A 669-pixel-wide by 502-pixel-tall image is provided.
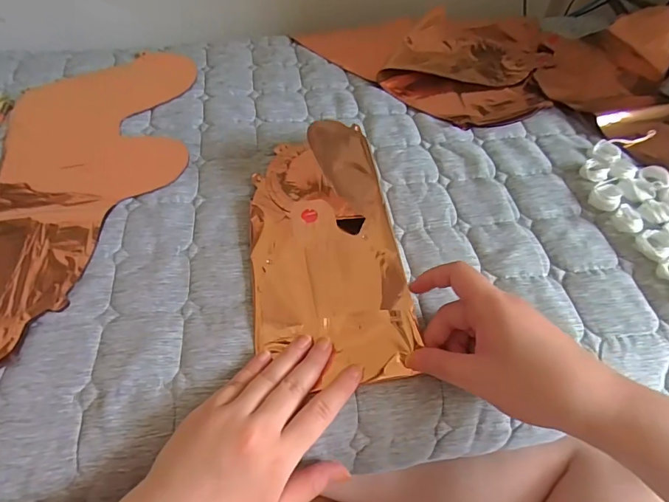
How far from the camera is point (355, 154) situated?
433mm

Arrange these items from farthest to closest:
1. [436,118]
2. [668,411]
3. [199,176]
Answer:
[436,118], [199,176], [668,411]

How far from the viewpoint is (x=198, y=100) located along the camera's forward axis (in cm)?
54.1

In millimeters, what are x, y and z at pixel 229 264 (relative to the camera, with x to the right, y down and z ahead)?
(-96, 12, 379)

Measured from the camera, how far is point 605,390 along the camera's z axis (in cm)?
23.2

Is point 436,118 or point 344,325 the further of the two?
point 436,118

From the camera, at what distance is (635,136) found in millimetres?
489

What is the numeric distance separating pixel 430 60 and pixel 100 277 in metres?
0.494

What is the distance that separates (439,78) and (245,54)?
0.278 meters

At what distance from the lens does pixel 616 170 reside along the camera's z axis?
43.7 centimetres

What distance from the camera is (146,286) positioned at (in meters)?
0.365

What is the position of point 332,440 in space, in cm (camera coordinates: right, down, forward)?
(-0.2, 14.0, 30.7)

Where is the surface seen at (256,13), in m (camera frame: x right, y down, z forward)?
(-0.150, -0.453, 0.793)

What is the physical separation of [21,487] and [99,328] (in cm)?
11.5

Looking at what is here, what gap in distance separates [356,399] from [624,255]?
0.284 metres

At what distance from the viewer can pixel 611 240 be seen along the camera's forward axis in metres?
0.394

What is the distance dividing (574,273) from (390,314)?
179 millimetres

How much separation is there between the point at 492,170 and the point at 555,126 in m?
0.122

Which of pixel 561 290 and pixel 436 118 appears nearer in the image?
pixel 561 290

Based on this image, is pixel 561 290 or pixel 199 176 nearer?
pixel 561 290

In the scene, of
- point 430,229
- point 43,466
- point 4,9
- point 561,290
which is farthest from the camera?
point 4,9

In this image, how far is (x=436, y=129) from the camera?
1.640 ft

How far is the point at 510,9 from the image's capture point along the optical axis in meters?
0.744
